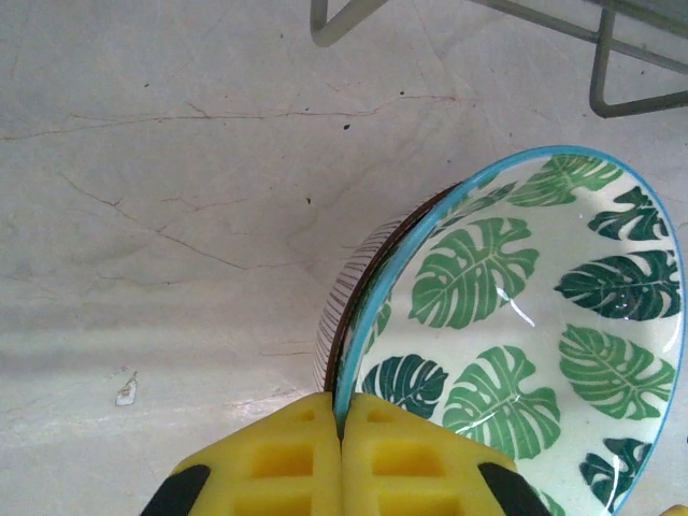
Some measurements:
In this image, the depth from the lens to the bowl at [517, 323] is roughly 16 cm.
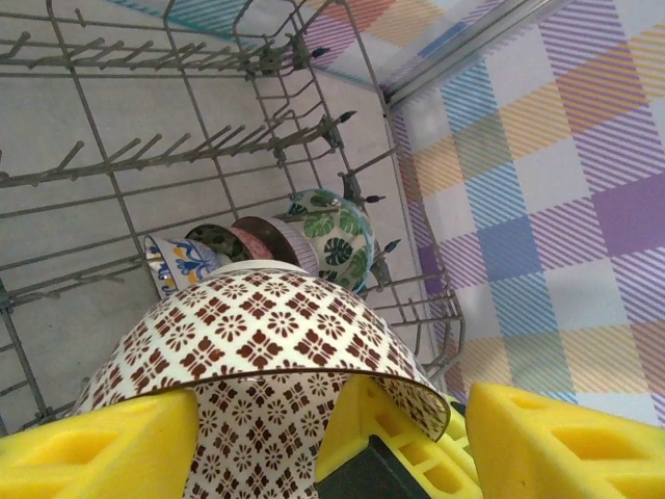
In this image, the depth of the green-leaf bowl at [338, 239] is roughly 49 cm.
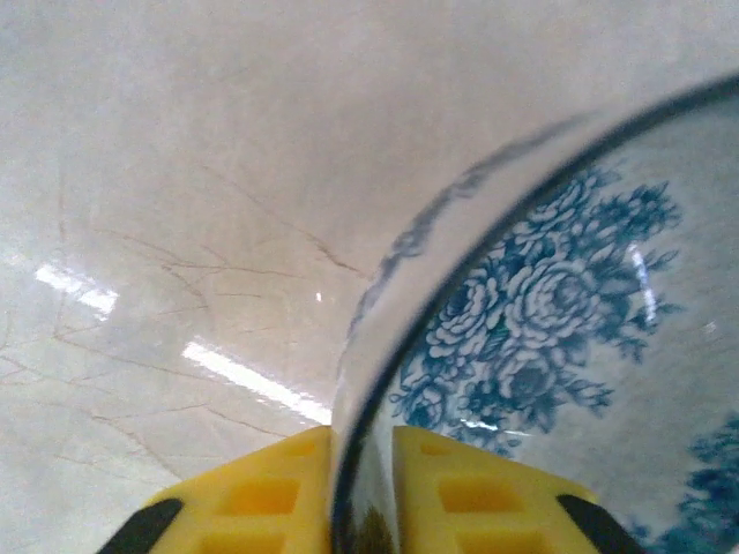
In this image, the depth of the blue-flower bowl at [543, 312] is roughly 12 cm.
